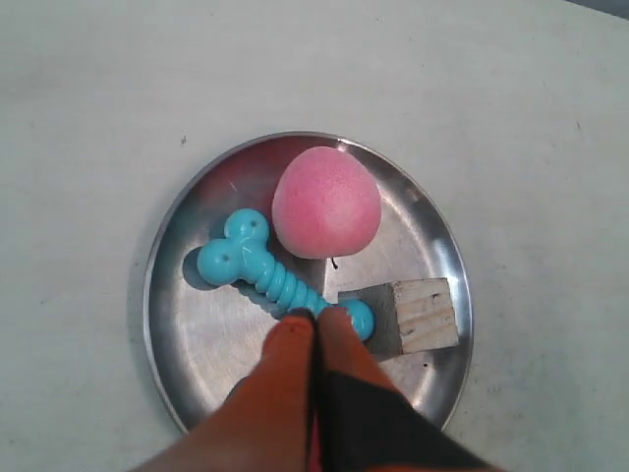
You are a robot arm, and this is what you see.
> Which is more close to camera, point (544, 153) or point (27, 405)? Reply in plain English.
Looking at point (544, 153) and point (27, 405), the camera sits closer to point (27, 405).
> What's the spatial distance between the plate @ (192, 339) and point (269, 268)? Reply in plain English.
Between the plate @ (192, 339) and point (269, 268), the distance is 6.6 centimetres.
